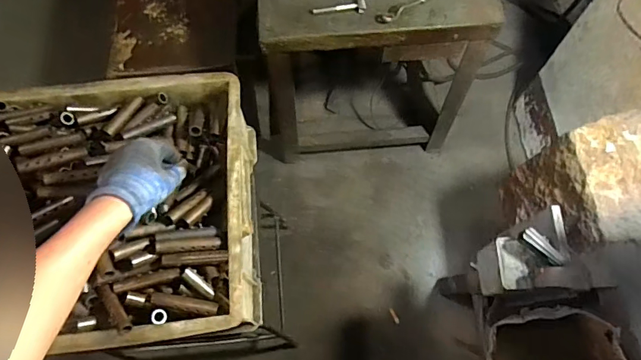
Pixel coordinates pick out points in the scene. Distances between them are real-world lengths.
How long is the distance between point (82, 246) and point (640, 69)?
105.5 cm

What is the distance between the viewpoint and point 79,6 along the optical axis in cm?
176.9

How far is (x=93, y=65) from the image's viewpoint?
1.757 meters

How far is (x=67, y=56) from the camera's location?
5.709 feet

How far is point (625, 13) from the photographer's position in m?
0.932

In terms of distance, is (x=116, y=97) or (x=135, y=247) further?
(x=116, y=97)

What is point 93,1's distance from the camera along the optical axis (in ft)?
5.825

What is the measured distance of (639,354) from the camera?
0.543m

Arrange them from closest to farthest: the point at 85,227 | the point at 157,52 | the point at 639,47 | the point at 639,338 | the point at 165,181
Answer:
the point at 85,227, the point at 165,181, the point at 639,338, the point at 639,47, the point at 157,52

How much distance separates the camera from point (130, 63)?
1129 millimetres

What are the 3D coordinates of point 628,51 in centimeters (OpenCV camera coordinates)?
(65.6, -27.4, 93.0)

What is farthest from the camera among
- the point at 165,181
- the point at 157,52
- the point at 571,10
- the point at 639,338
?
the point at 571,10

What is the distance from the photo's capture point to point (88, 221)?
396 mm

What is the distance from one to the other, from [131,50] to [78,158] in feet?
2.233

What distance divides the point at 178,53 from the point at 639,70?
1059mm

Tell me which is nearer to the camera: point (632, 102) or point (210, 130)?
point (210, 130)

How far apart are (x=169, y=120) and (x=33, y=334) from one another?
352mm

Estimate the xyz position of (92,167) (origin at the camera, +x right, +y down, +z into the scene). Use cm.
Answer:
(-28.7, -1.6, 55.0)

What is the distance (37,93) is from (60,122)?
0.095 metres

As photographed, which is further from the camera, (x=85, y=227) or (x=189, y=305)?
(x=189, y=305)

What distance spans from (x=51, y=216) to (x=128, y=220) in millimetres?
141

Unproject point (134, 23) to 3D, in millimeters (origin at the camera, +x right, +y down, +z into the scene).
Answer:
(-501, -423, 1179)

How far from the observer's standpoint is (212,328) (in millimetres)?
497
